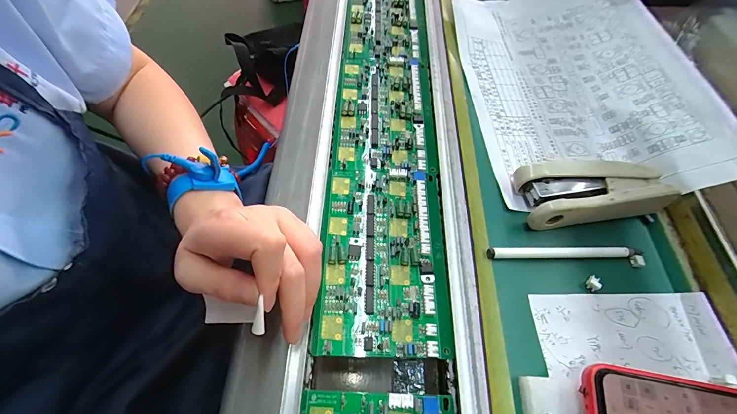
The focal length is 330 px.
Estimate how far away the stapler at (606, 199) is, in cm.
27.4
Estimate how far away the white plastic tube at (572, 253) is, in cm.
25.8
